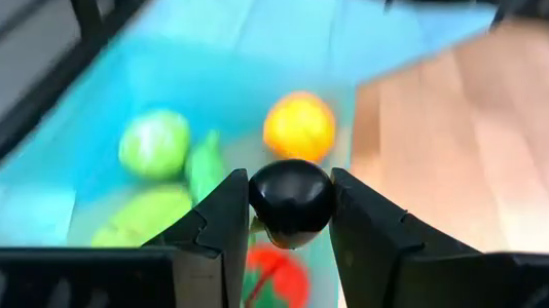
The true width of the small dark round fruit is 2.2 cm.
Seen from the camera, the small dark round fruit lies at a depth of 8.9 cm.
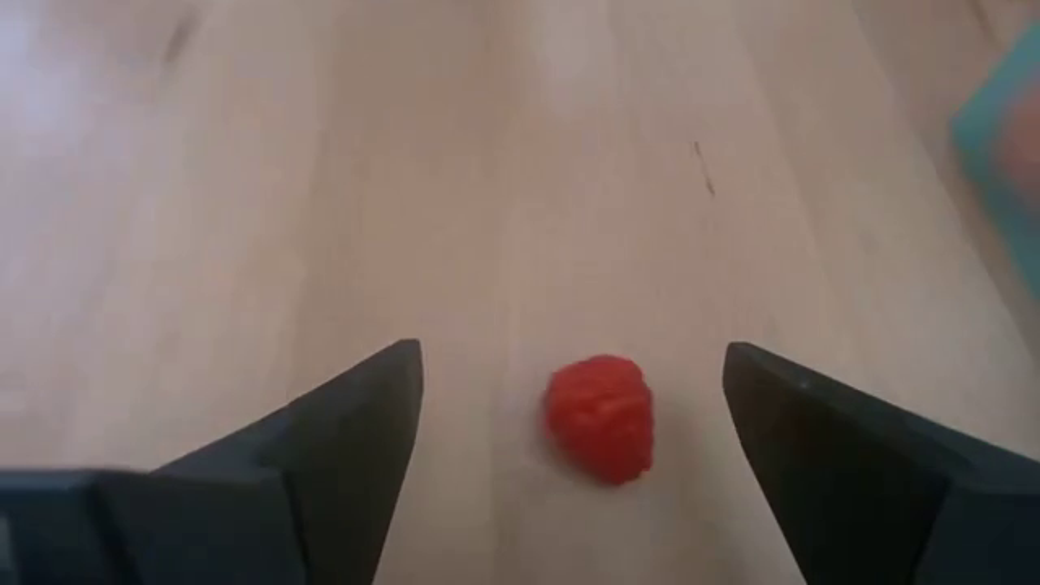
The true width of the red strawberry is 2.2 cm.
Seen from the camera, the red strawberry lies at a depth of 10.8 cm.
